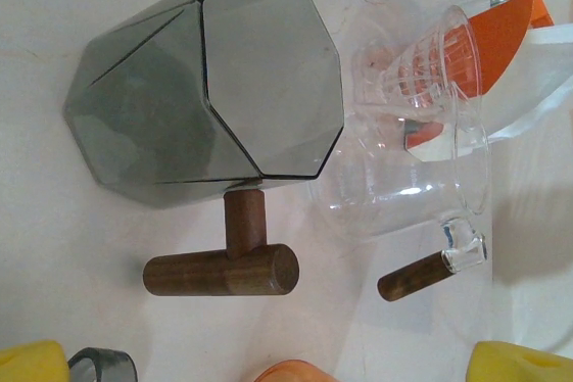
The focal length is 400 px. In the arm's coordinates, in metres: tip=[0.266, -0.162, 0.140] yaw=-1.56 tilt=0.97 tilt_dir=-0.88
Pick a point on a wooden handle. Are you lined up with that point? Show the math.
Wooden handle: pixel (427, 271)
Going straight down, the gripper lands at: (57, 311)
Offset right in the image ≈ 0.241 m
Offset up in the image ≈ 0.008 m
Image right, in the arm's axes = (cos(yaw), sin(yaw)) = (cos(-1.56), sin(-1.56)) = (0.011, -1.000)
Image up, in the arm's axes = (-sin(yaw), cos(yaw)) = (1.000, 0.011)
Move = offset right × image right + offset up × image up = 0.241 × (0.011, -1.000) + 0.008 × (1.000, 0.011) = (0.011, -0.241) m
New position = tip + move = (0.266, -0.162) + (0.011, -0.241) = (0.277, -0.403) m
Length of the move = √(0.011² + (-0.241)²) = 0.241 m
Lined up (within 0.02 m)? 0.241 ≥ 0.02, so no
